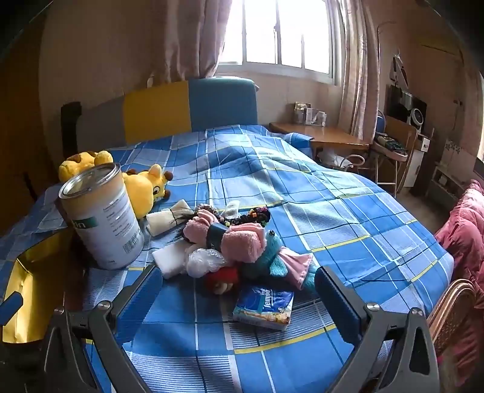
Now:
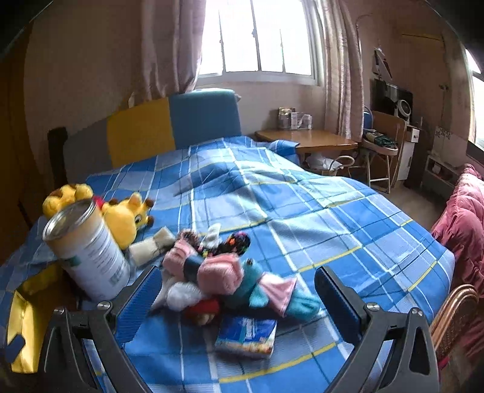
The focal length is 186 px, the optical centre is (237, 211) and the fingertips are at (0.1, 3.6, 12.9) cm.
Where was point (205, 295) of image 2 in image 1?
[227, 261]
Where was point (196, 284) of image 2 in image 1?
[219, 251]
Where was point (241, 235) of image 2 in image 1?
[262, 209]
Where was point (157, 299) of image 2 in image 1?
[173, 268]
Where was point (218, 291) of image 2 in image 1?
[241, 258]
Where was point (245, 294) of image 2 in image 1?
[266, 264]
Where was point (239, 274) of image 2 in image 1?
[263, 243]
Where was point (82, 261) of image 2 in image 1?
[98, 224]
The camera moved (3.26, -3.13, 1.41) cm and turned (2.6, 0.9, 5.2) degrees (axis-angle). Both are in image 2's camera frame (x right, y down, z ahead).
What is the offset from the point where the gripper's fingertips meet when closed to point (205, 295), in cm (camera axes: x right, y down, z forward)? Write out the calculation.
In image 1: (227, 261)
Lens distortion: too large to triangulate
Depth ~ 22.8 cm
Right of the camera ~ -4.3 cm
Down from the camera ~ 11.2 cm
Offset = (right, down, depth) - fingertips = (-4.3, 11.2, 22.8) - (0.1, 3.6, 12.9) = (-4.4, 7.6, 9.9) cm
Between the fingers? no
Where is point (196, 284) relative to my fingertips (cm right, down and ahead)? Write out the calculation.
In image 1: (219, 251)
Lens distortion: too large to triangulate
Depth ~ 23.3 cm
Right of the camera ~ -5.6 cm
Down from the camera ~ 9.9 cm
Offset = (right, down, depth) - fingertips = (-5.6, 9.9, 23.3) - (0.1, 3.6, 12.9) = (-5.7, 6.3, 10.4) cm
Between the fingers? no
